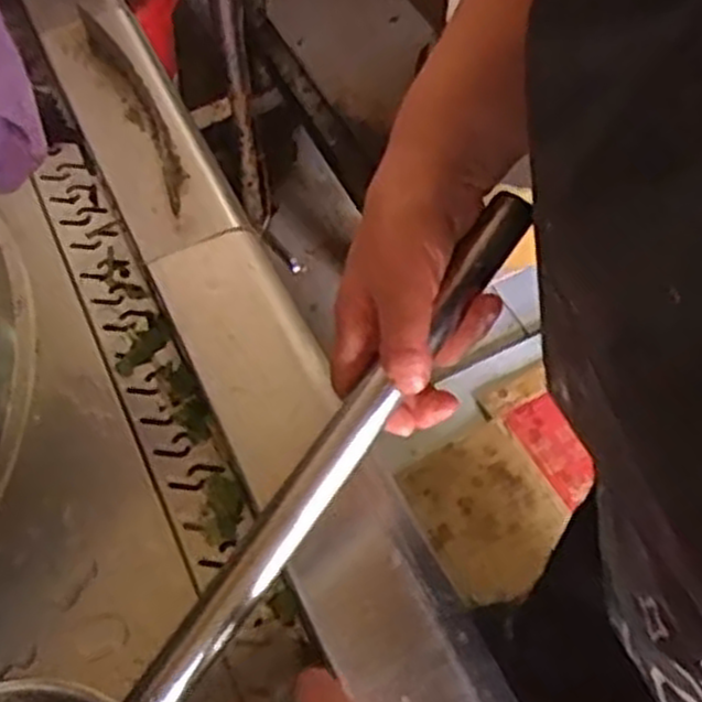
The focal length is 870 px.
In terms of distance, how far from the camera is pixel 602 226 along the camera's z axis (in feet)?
0.742

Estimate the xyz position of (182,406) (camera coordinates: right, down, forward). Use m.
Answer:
(-0.112, 0.036, 0.567)

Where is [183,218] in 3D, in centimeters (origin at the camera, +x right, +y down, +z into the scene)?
(-11.5, -9.1, 58.3)

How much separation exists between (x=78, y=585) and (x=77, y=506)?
0.161 ft

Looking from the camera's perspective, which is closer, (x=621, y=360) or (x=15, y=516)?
(x=621, y=360)

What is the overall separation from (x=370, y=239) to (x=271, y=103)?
1320mm

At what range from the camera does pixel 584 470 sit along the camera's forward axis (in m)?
1.341

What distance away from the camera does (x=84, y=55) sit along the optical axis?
0.656 metres

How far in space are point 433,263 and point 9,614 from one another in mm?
325

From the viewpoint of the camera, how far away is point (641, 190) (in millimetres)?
216

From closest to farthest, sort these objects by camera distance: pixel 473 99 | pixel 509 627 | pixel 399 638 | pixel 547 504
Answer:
1. pixel 473 99
2. pixel 399 638
3. pixel 509 627
4. pixel 547 504

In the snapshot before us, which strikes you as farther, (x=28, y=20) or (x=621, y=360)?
(x=28, y=20)

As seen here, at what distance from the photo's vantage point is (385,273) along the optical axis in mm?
425

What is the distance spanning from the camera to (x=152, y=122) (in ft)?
2.031

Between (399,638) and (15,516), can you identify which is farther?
(15,516)

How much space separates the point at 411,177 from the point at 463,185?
0.028 meters

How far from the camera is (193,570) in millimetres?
522

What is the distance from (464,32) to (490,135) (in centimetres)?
5.1

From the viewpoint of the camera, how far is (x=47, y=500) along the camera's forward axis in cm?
53.9

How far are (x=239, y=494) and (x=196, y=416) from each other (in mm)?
61

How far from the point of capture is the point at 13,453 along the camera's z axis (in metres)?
0.546

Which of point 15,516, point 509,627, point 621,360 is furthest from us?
point 509,627

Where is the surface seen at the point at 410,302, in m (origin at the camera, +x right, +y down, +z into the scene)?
(0.028, -0.024, 0.422)
